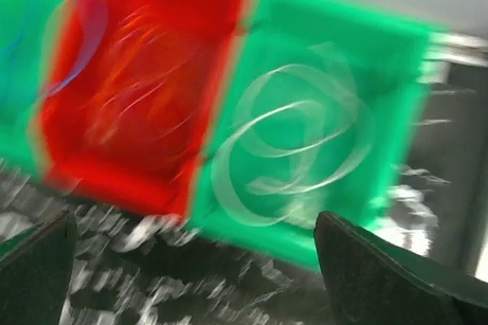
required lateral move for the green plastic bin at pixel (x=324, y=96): right
